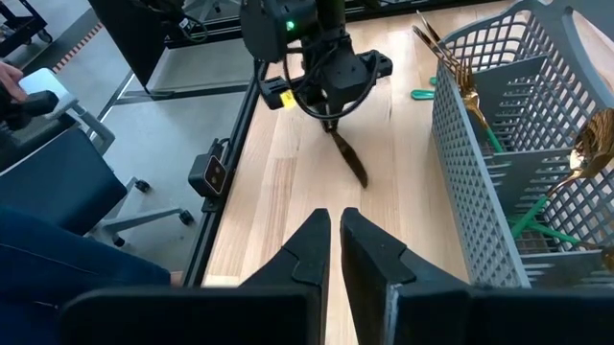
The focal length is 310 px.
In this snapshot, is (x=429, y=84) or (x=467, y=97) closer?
(x=467, y=97)

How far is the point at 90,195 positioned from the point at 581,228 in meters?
1.177

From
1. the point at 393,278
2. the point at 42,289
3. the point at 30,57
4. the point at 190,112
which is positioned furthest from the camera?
the point at 30,57

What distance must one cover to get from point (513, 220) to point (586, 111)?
0.385 feet

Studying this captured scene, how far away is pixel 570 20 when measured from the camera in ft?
0.870

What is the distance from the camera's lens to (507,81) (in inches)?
12.64

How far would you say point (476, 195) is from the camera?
266 millimetres

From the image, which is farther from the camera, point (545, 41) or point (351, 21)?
point (351, 21)

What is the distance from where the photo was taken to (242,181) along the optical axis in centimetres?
46.4

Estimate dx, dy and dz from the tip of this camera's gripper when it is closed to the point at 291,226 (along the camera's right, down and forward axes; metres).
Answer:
(-0.028, 0.051, 0.292)

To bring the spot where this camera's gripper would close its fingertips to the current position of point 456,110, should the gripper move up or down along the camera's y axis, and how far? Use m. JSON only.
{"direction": "up", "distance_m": 0.078}

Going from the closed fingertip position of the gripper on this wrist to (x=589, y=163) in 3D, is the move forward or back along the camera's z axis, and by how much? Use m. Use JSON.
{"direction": "forward", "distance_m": 0.121}

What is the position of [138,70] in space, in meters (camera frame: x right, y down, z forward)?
(-1.183, -0.726, 2.221)

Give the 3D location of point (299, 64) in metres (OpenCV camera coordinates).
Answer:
(-0.009, -0.205, 0.596)

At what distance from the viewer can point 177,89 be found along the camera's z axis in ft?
7.384

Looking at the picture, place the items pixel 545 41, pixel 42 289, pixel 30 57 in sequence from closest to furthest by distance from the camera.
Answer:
pixel 545 41 < pixel 42 289 < pixel 30 57

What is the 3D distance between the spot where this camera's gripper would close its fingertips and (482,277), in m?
0.231

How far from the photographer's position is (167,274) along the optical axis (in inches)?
48.87

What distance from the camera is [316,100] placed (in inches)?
16.12

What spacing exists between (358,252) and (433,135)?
15.64 inches

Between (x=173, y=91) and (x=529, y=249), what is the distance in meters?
2.350

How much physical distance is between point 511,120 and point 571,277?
202 mm

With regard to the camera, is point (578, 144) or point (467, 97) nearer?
point (578, 144)

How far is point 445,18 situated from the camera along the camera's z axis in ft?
1.965

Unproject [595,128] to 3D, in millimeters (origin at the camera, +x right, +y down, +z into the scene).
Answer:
(211, -31, 226)

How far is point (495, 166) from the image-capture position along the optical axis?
10.57 inches

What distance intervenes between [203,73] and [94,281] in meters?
1.761
